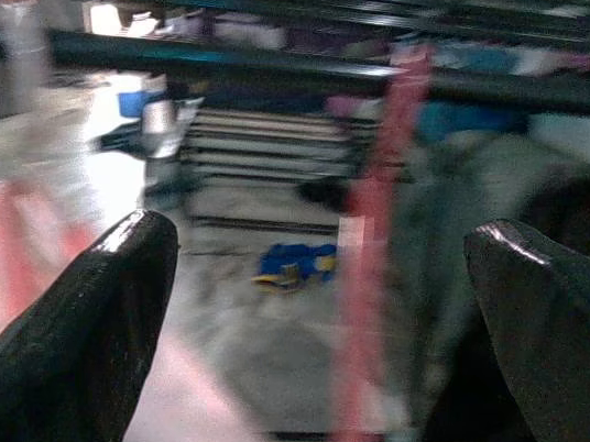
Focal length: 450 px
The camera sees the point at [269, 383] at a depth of 91.0 cm.
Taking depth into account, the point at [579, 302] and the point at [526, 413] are 2.5 cm apart.
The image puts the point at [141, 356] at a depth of 7.9 cm.
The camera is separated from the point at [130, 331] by 7.3 cm.
